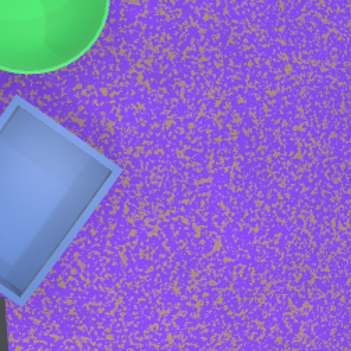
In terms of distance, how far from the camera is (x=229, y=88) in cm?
49.4

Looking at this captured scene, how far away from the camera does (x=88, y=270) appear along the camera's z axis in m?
0.473

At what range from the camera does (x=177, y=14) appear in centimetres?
47.8

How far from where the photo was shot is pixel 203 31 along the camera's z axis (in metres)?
0.485

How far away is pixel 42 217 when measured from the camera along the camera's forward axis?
0.456 m
